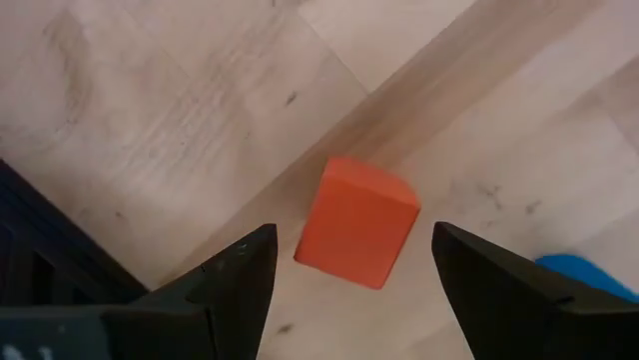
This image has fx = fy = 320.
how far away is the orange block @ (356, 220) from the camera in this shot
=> 9.3 cm
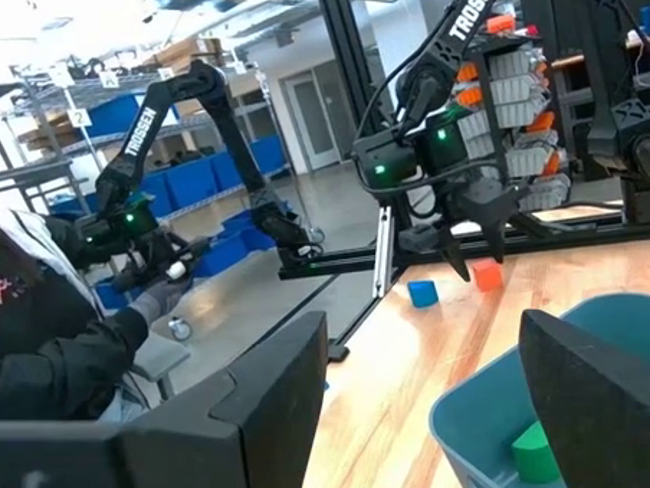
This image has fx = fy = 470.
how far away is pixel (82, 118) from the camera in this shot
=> 287.9 cm
